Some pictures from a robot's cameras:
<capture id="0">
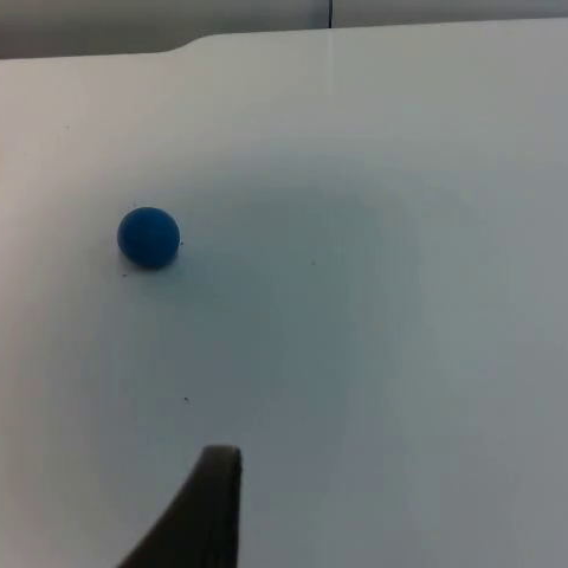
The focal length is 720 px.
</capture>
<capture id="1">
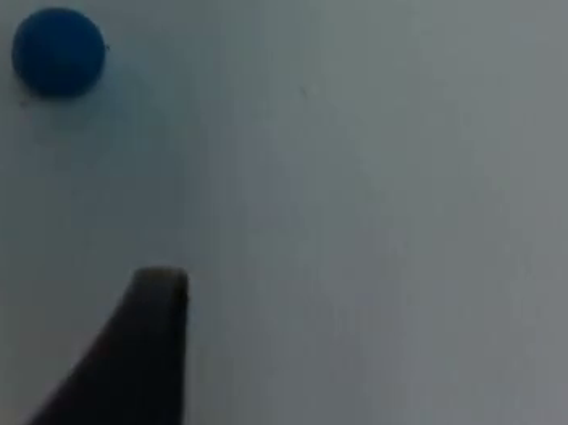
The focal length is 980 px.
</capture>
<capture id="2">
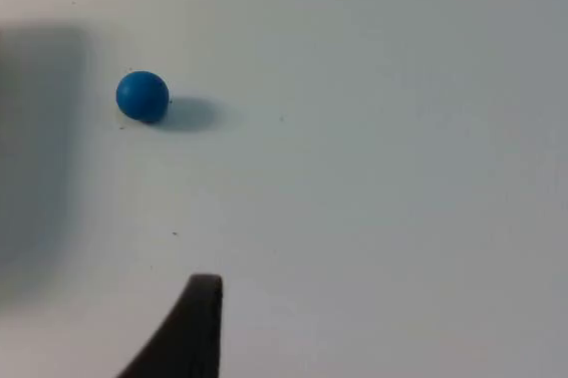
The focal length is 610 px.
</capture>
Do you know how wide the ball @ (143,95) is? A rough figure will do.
41 mm

